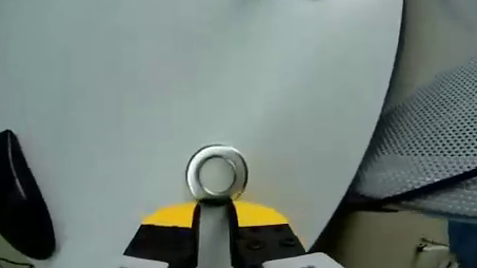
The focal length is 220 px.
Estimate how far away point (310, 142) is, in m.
0.133
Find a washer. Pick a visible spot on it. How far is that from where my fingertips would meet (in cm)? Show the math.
Where the fingertips would meet: at (205, 190), depth: about 12.4 cm
Washer: at (230, 155), depth: about 13.5 cm
Forward = object depth - fingertip depth = 13.5 - 12.4 = 1.1 cm
Right of the fingertips: about 1.5 cm
Down from the fingertips: about -1.9 cm
Distance = sqrt(forward^2 + right^2 + down^2) = sqrt(1.1^2 + 1.5^2 + (-1.9)^2) = 2.7 cm
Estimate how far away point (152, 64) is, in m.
0.157
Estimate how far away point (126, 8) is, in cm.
17.5
